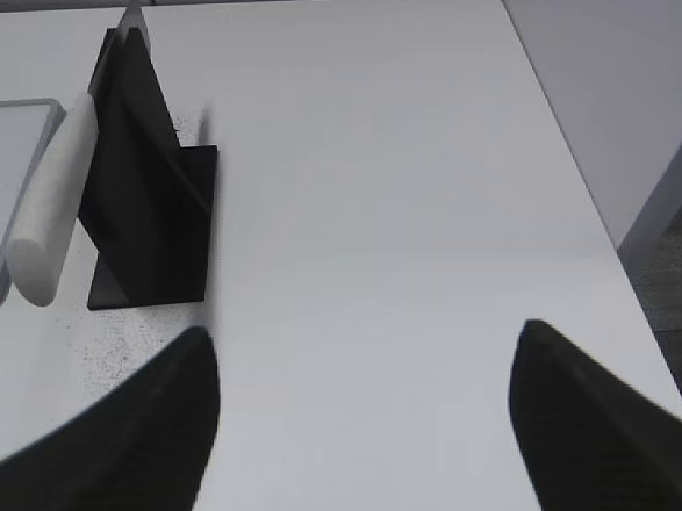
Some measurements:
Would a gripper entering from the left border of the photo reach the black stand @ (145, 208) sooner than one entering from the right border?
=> yes
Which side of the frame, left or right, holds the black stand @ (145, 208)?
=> left
